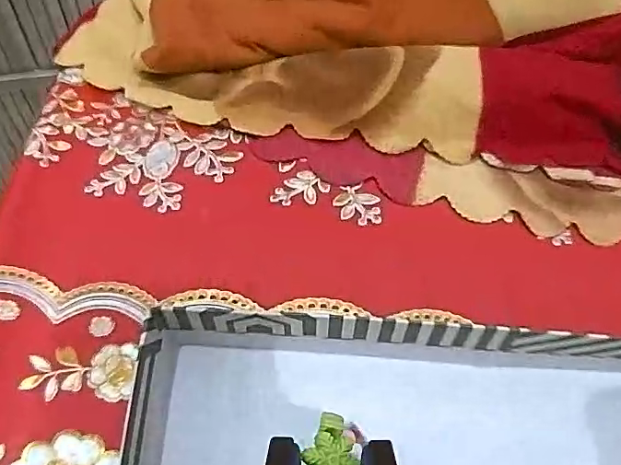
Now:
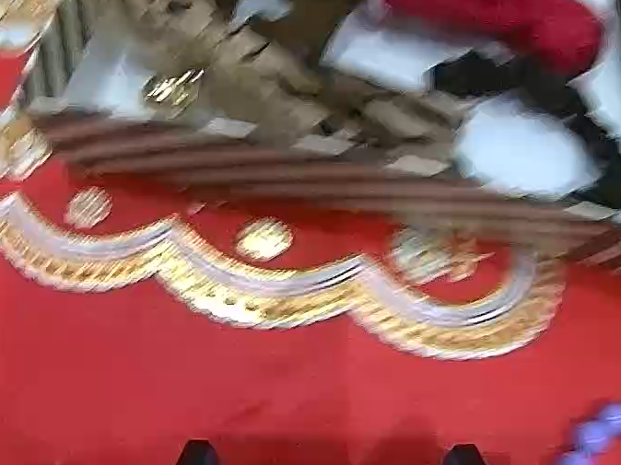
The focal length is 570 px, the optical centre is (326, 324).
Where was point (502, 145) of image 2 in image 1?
out of view
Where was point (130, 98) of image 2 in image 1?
out of view
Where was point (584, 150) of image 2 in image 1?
out of view
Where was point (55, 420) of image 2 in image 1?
out of view
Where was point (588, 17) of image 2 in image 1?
out of view
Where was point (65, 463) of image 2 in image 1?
out of view
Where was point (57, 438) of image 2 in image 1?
out of view
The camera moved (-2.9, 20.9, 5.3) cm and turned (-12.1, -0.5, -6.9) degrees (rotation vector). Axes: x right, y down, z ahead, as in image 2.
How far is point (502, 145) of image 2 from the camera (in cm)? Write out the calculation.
Match in image 1: out of view, so can't triangulate
Depth by eye ≈ 15.7 cm
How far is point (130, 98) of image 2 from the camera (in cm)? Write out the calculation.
Match in image 1: out of view, so can't triangulate
Depth by eye ≈ 15.3 cm
